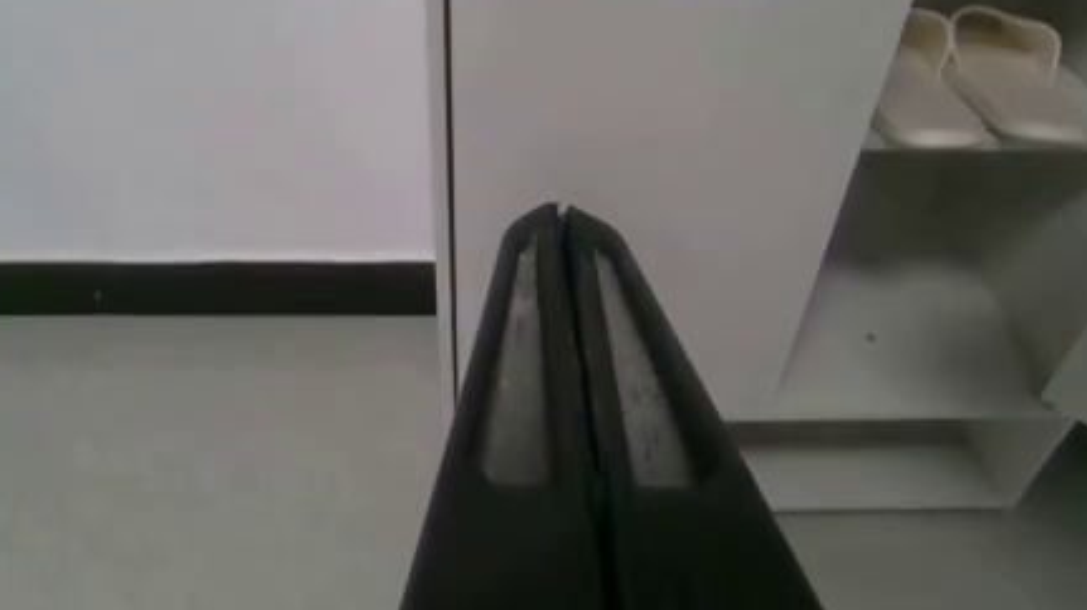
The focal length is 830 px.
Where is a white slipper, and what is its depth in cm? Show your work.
Position in the image: (1005, 74)
Opposite edges: (946, 67), (1064, 79)
Size in pixels = sqrt((1064 - 946)^2 + (79 - 67)^2) = 119 px
Actual size ≈ 9.3 cm
Distance from the camera = focal length * actual size / size in pixels = 830 * 9.3 / 119 = 64.9 cm
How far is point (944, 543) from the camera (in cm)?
82.4
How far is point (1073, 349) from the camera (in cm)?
70.7
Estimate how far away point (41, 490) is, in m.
0.83
